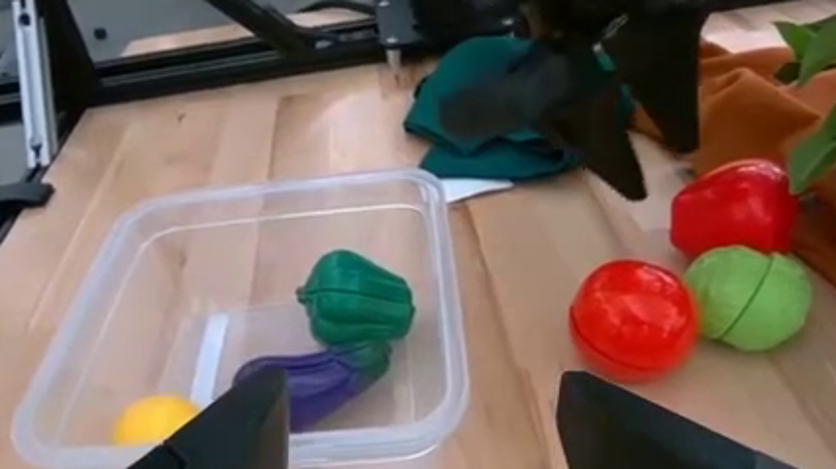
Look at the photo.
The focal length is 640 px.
(1) Scanning the photo bottom row first and moving up, which gets encountered later, the dark green pepper @ (x=354, y=295) or the yellow lemon?
Solution: The dark green pepper.
(2) If you spun the picture half a turn, which of the yellow lemon or the dark green pepper @ (x=354, y=295) would sit lower in the frame?
Solution: The dark green pepper.
(3) After rotating the frame by 180°, which direction from the yellow lemon, right or left, would you look to find the light green round fruit @ (x=750, y=285)?
Solution: Left.
(4) Turn the picture upside down. Is the red ball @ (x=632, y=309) now to the left or right of the dark green pepper @ (x=354, y=295)?
Solution: Left.
(5) If the robot visits the dark green pepper @ (x=354, y=295) first and then the red ball, which way does it travel between them, left or right?
Solution: Right.
(6) Swiping the yellow lemon away from the gripper: left or right, from the camera's view?
Solution: Left.
